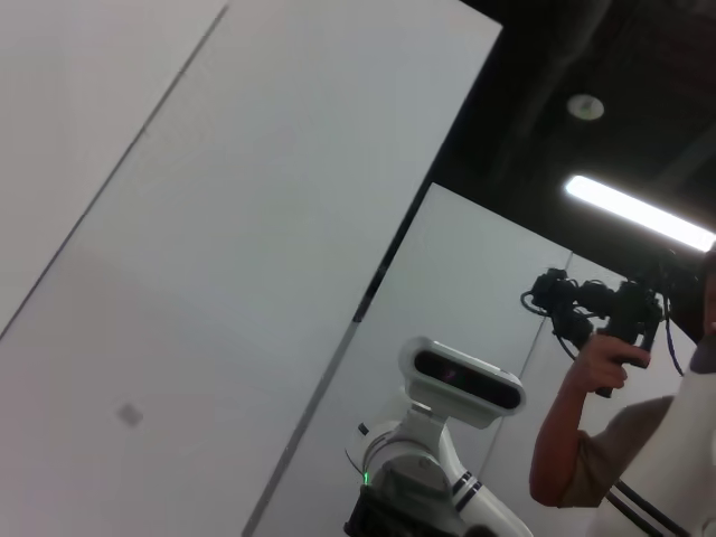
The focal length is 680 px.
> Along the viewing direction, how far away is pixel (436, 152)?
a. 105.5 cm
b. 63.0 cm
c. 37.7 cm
a
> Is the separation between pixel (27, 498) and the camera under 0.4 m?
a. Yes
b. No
b
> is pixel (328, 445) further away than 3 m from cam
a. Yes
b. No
b
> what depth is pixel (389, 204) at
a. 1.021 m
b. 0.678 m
a
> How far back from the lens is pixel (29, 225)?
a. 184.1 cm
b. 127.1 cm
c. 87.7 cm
c
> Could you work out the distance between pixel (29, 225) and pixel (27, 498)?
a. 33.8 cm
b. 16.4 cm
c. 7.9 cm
a
